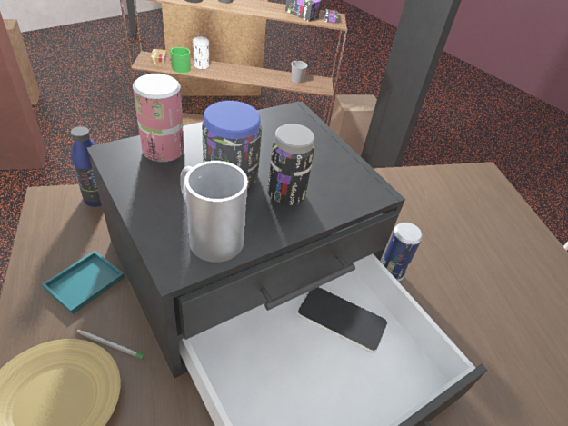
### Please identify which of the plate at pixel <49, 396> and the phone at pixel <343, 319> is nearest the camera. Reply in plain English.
The plate is closest.

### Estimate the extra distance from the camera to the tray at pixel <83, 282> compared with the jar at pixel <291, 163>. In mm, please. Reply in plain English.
Roughly 192 mm.

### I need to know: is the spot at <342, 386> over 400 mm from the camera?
Yes.

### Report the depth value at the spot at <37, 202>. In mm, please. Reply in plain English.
Its depth is about 939 mm.

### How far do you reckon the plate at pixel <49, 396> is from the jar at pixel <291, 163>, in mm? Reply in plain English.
roughly 488 mm

